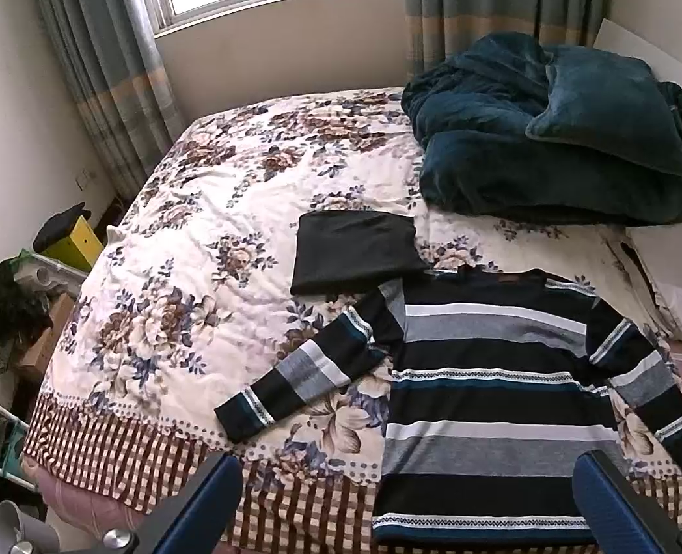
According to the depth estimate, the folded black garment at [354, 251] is eighty-six centimetres from the camera.
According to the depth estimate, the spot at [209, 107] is one hundred ninety-seven centimetres from the camera.
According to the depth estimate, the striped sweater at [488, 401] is sixty-one centimetres from the camera.
